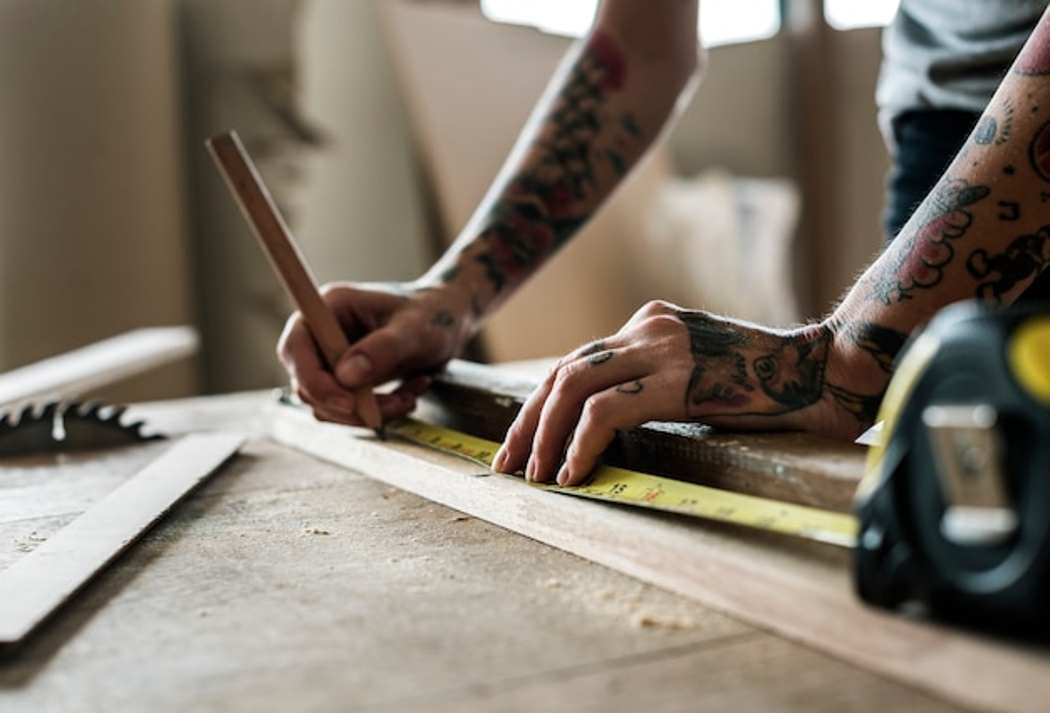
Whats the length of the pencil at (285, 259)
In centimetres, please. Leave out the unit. 17
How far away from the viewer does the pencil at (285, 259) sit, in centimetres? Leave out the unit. 90
